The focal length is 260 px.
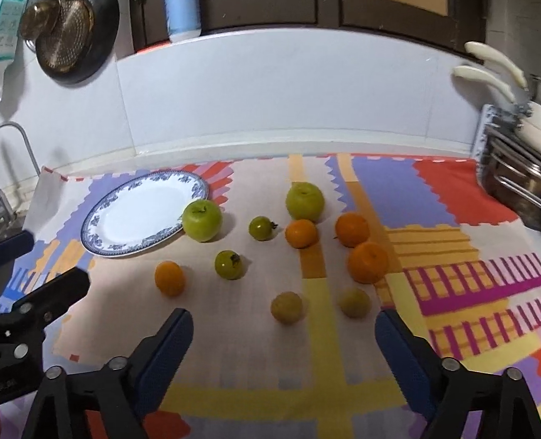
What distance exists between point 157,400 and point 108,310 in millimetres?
217

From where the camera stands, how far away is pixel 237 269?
247 millimetres

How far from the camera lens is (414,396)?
0.190 ft

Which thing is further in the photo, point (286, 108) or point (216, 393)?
point (286, 108)

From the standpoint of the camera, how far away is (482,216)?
313 mm

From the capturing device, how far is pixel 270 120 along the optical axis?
1.420 ft

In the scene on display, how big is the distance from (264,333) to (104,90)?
509 mm

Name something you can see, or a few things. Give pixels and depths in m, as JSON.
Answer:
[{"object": "desk", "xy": [239, 389], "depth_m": 0.165}]

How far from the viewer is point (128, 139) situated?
447mm

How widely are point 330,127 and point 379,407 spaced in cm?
42.9

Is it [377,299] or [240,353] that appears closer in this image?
[240,353]

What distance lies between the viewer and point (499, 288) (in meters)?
0.206

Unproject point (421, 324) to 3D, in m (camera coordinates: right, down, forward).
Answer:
(0.141, 0.097, 0.194)

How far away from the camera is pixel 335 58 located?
35.6 cm

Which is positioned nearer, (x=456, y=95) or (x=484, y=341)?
(x=484, y=341)

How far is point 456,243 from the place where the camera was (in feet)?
0.899

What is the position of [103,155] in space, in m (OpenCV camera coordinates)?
(-0.368, -0.147, 0.465)

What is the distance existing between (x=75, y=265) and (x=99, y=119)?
0.310m
